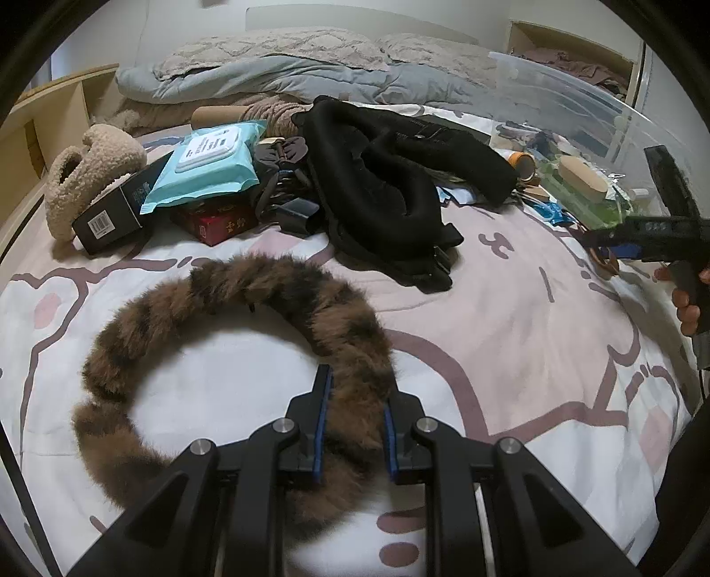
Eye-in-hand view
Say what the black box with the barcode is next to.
It is next to a fluffy beige item and a light blue soft packet.
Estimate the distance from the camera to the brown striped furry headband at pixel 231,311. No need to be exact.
Roughly 14 centimeters
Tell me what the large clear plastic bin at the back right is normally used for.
It is normally used for storing and carrying things.
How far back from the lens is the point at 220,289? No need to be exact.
Roughly 13 centimeters
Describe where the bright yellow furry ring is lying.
The furry ring is brown with dark stripes, not bright yellow, and it is lying on the patterned sheet at the front.
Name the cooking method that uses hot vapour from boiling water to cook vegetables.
Steaming
